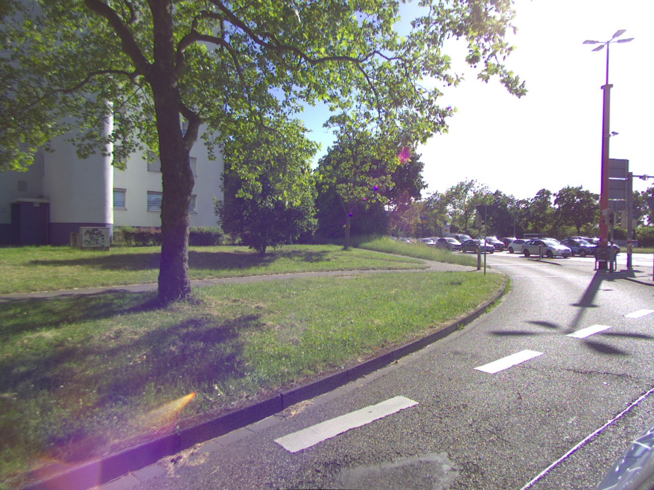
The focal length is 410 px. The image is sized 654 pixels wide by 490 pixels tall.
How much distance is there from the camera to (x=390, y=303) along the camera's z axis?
8.38 m

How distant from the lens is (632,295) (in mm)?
11626

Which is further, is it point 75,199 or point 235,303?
point 75,199

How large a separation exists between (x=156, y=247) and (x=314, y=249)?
32.4ft

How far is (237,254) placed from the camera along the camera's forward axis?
1999cm

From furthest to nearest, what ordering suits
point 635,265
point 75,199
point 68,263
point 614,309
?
point 635,265, point 75,199, point 68,263, point 614,309

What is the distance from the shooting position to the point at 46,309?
748 cm

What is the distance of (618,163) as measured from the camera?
25368 mm

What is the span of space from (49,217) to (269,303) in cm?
1972

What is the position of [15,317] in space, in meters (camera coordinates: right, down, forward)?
(-5.16, 1.16, 6.65)

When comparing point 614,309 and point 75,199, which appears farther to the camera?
point 75,199

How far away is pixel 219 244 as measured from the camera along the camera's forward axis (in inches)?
905

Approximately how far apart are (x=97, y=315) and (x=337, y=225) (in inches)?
1379

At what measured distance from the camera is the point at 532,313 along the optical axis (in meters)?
8.66

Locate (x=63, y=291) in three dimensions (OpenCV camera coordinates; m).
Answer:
(-6.71, 1.14, 10.24)

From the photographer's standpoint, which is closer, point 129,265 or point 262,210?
point 129,265

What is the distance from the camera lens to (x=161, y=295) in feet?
26.2

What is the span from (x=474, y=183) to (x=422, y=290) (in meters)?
64.5

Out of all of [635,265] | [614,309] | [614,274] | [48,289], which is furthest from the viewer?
[635,265]

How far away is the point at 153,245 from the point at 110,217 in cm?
282

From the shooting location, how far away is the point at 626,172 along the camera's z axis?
25623mm

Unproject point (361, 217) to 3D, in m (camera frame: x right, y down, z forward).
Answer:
(3.44, -2.59, 39.97)

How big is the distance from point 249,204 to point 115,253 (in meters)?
7.31
